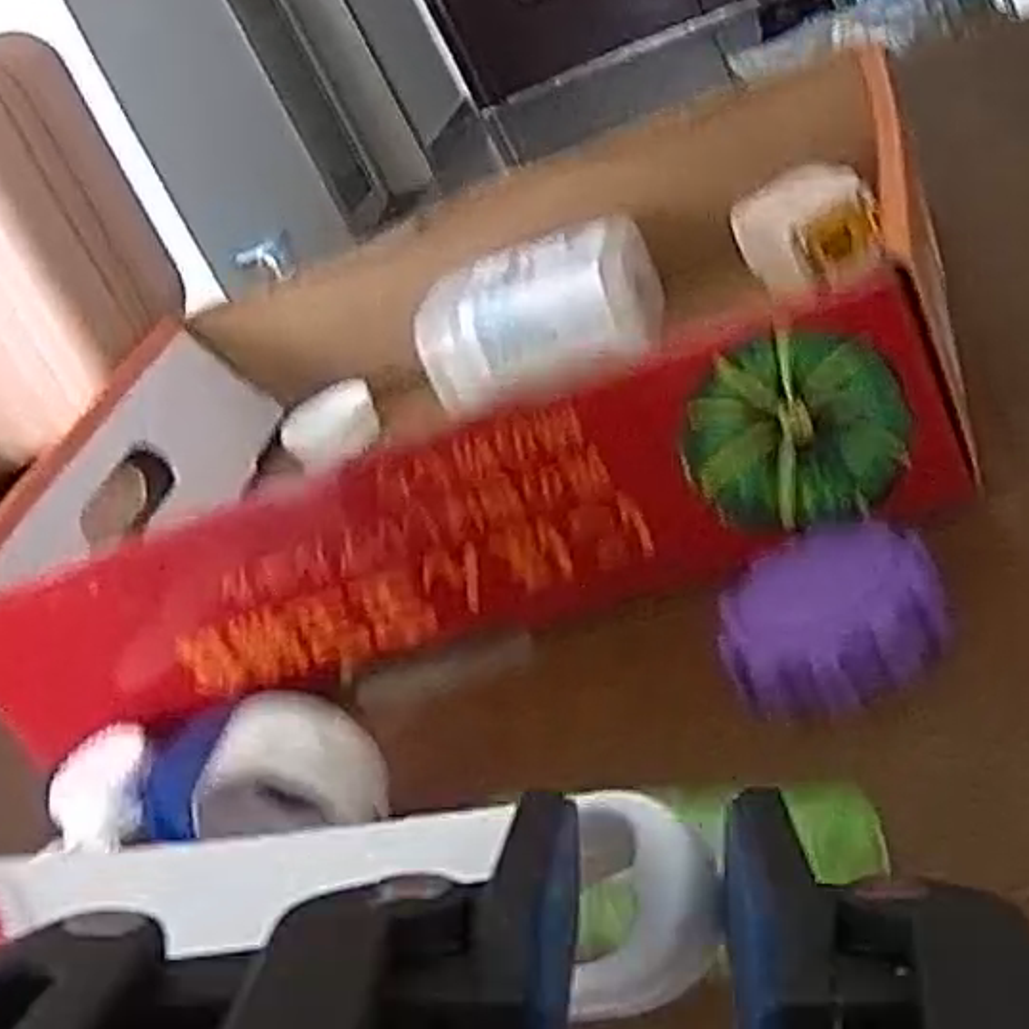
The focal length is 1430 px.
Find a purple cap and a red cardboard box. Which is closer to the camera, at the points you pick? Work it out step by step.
Purple cap: pixel (836, 614), depth ≈ 31.4 cm
Red cardboard box: pixel (614, 484), depth ≈ 36.3 cm
Compare the depths: 31.4 < 36.3
Closer to the camera: purple cap
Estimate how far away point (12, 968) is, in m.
0.083
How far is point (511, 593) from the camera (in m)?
0.387
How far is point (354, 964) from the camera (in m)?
0.085
